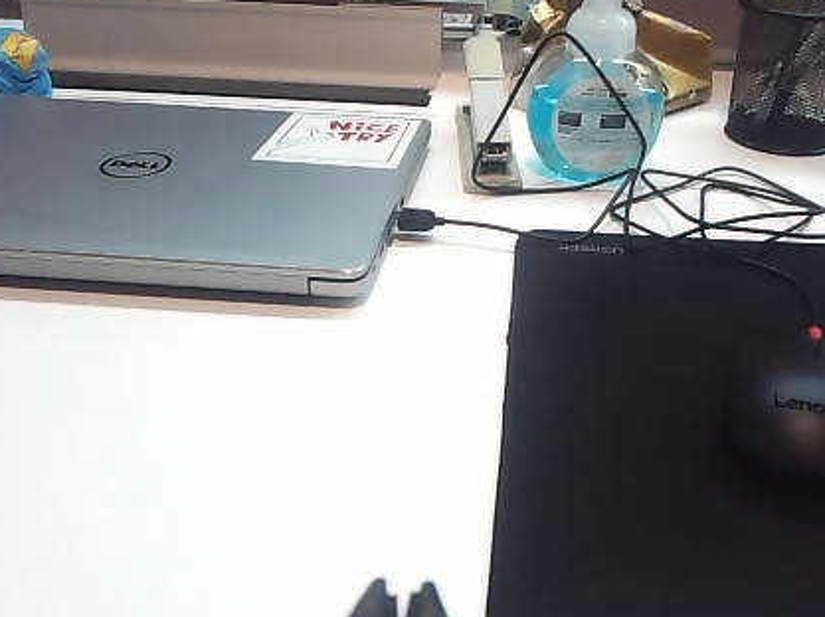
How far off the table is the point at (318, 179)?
approximately 2.2 cm
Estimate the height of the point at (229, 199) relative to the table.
approximately 2.1 cm
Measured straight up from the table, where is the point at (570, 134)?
approximately 3.4 cm
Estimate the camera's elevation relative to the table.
approximately 23.4 cm
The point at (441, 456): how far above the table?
approximately 0.0 cm
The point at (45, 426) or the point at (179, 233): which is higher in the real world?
the point at (179, 233)
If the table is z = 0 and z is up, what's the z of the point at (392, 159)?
approximately 2.1 cm
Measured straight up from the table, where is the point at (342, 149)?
approximately 2.1 cm
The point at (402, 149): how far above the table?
approximately 2.1 cm
